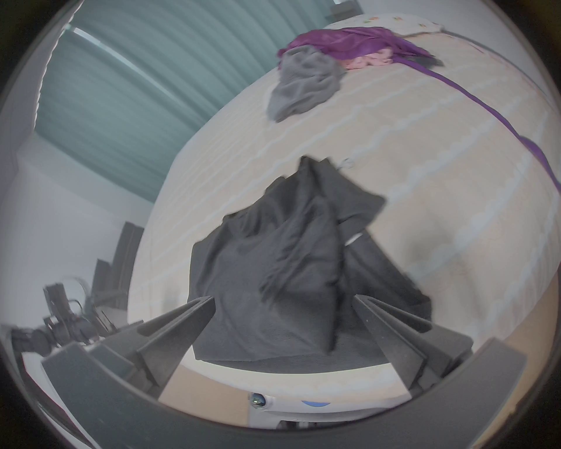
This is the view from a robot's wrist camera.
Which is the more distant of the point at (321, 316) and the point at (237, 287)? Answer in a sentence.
Comparing the point at (321, 316) with the point at (237, 287), the object at greater depth is the point at (237, 287).
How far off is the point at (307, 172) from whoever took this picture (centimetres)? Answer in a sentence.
The distance from the camera to the point at (307, 172) comes out to 17.9 centimetres.
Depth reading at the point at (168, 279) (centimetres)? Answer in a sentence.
The point at (168, 279) has a depth from the camera of 32.9 centimetres.
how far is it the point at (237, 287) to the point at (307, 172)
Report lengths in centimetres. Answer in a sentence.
The point at (237, 287) and the point at (307, 172) sit about 16.8 centimetres from each other.
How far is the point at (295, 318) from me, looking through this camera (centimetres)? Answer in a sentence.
The distance from the camera to the point at (295, 318) comes out to 12.6 centimetres.
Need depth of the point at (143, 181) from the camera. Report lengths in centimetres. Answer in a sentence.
The point at (143, 181) has a depth from the camera of 164.5 centimetres.
